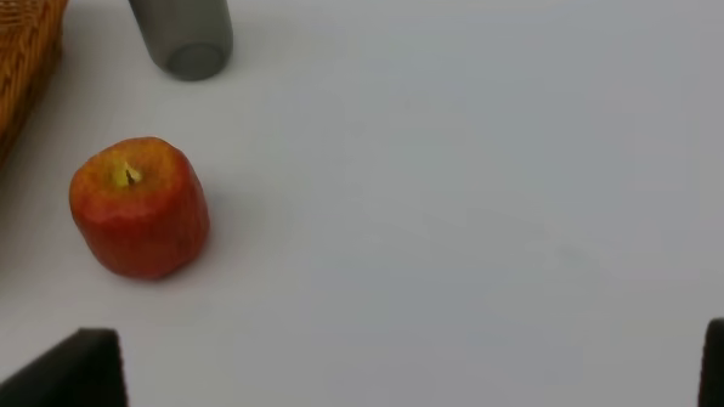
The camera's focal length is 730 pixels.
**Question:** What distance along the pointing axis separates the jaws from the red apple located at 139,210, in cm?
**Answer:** 25.6 cm

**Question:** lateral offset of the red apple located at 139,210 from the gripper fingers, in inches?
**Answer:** 5.3 in left

